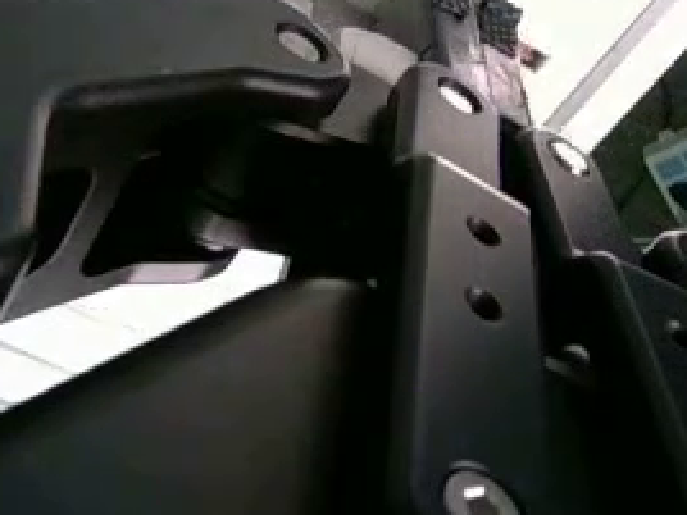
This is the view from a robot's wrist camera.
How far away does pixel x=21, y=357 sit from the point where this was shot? around 18.5 inches
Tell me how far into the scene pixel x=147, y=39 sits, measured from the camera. around 4.1 inches
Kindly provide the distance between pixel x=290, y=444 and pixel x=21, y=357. around 16.5 inches
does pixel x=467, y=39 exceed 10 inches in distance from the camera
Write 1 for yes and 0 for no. 0
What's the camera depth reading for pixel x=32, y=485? around 2.6 inches
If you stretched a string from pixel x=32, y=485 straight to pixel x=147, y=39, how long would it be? around 2.1 inches
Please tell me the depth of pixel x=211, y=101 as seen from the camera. around 4.3 inches
